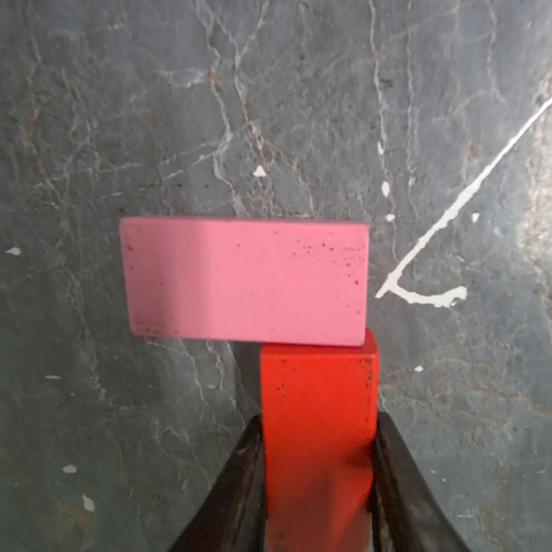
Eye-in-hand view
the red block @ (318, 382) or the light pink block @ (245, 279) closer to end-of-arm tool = The red block
